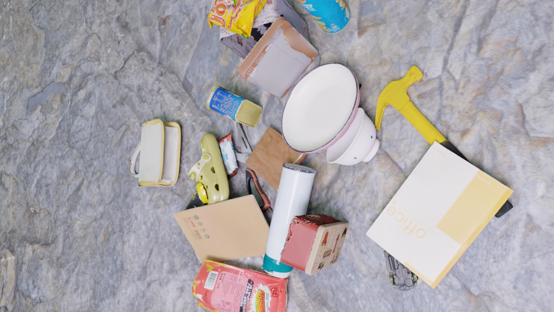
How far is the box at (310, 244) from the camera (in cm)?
72.2
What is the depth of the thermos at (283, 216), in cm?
78.9
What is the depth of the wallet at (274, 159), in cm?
84.3
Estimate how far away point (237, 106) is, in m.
0.844
